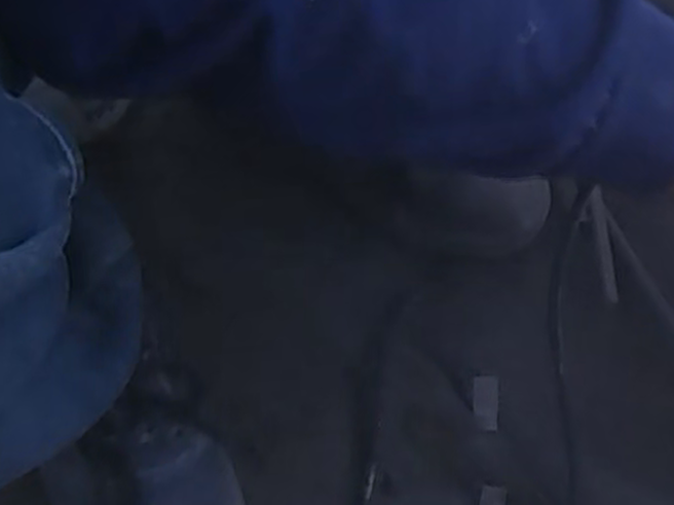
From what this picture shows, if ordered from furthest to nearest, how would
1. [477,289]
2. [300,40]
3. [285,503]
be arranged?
[477,289], [285,503], [300,40]

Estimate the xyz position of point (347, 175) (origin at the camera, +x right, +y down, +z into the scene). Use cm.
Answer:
(0.8, -5.6, 58.0)

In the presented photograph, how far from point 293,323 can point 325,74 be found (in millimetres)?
335

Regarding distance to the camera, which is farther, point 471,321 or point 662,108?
point 471,321

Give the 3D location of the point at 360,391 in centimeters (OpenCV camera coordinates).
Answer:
(1.7, 10.1, 57.1)

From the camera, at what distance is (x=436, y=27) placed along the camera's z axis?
0.257m

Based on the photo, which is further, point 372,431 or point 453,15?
point 372,431

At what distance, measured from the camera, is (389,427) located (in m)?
0.556

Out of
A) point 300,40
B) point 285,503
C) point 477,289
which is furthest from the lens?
point 477,289

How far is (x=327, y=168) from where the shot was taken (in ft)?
1.894

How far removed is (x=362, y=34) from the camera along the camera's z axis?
0.825ft

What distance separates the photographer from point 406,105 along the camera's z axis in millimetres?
262

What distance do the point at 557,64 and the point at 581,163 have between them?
0.035 m

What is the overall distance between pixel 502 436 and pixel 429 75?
0.364 m

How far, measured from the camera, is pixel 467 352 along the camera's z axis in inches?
22.82

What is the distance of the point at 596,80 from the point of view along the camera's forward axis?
0.869 feet

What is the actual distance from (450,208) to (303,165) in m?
0.113

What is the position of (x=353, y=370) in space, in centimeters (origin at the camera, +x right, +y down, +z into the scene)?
(1.2, 8.7, 57.4)

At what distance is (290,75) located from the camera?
9.96 inches

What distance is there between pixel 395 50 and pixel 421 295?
34.9 centimetres

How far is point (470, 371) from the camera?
22.66 inches

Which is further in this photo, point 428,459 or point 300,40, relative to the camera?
point 428,459

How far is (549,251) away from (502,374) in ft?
0.337
